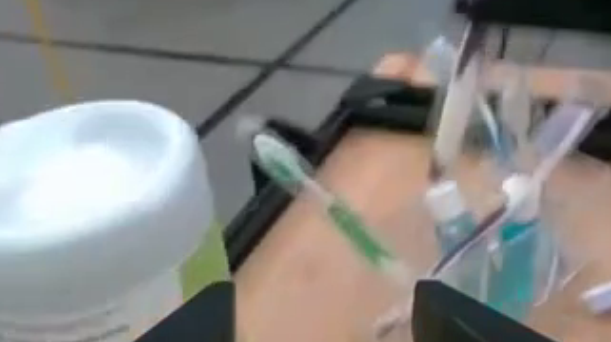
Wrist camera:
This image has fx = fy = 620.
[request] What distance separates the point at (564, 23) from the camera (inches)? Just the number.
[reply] 11
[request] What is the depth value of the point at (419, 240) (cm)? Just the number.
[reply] 49
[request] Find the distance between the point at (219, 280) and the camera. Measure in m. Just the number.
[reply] 0.25
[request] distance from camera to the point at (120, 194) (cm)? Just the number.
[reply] 21
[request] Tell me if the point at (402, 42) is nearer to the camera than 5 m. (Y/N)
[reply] Y
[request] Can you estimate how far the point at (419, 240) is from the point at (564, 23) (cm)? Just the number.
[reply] 25
